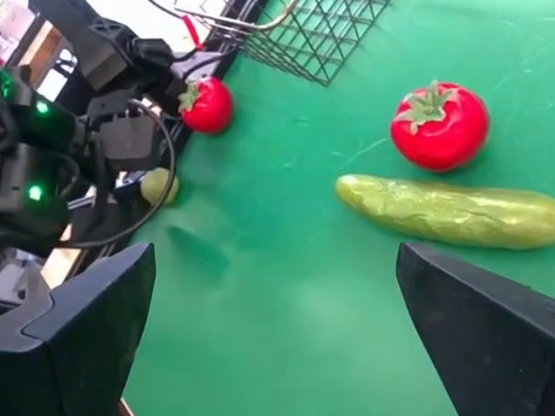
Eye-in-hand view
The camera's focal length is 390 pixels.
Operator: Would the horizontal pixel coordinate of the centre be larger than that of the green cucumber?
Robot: no
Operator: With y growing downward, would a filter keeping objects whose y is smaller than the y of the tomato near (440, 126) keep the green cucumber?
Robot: no
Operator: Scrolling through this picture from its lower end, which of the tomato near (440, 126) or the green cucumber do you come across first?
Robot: the green cucumber
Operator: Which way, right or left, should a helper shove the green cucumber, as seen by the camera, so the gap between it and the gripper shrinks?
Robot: left
